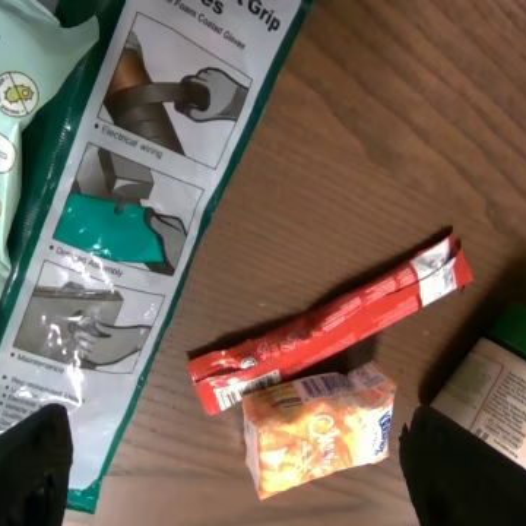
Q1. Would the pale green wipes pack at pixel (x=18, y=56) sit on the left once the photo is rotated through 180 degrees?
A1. no

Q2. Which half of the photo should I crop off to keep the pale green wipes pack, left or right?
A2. right

